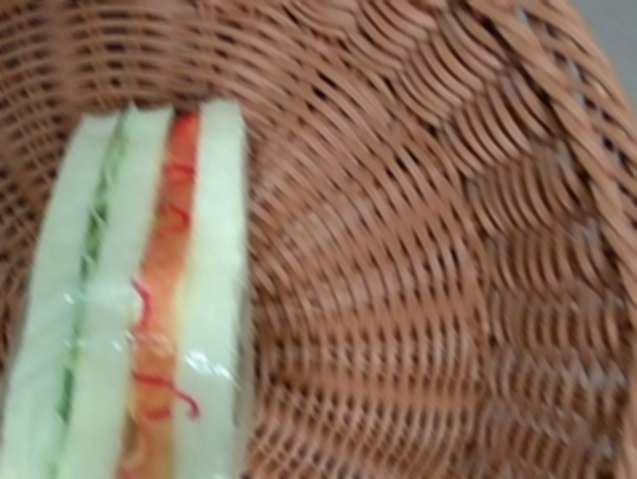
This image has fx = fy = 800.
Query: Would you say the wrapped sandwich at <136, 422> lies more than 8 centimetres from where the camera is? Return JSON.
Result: {"value": true}
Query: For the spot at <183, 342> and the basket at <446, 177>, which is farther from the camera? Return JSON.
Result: {"value": "basket at <446, 177>"}
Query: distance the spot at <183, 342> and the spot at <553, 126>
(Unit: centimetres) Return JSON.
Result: {"value_cm": 10.5}
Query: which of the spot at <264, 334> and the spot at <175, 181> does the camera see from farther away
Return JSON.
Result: {"value": "spot at <264, 334>"}
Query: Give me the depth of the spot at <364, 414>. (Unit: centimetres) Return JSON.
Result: {"value_cm": 24.9}
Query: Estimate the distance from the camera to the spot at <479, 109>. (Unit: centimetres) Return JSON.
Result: {"value_cm": 21.8}
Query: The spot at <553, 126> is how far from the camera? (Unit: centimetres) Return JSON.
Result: {"value_cm": 20.3}
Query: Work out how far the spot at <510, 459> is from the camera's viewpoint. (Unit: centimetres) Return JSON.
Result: {"value_cm": 24.7}
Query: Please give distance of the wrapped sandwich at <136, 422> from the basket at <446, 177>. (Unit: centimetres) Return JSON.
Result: {"value_cm": 12.6}
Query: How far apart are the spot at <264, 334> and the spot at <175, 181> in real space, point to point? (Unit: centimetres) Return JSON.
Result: {"value_cm": 6.6}
